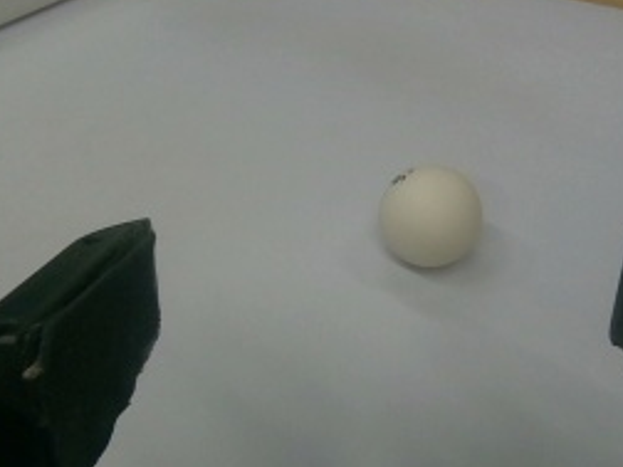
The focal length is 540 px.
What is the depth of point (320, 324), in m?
0.21
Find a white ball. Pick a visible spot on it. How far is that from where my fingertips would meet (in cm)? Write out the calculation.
Where the fingertips would meet: pixel (372, 250), depth ≈ 11.2 cm
White ball: pixel (431, 216), depth ≈ 19.6 cm
Ahead = object depth - fingertip depth = 19.6 - 11.2 = 8.4 cm
Right of the fingertips ≈ 2.8 cm
Down from the fingertips ≈ -0.8 cm
Straight-line distance = √(ahead² + right² + down²) = √(8.4² + 2.8² + (-0.8)²) = 8.9 cm
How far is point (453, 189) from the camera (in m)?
0.20
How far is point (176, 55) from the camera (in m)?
0.37
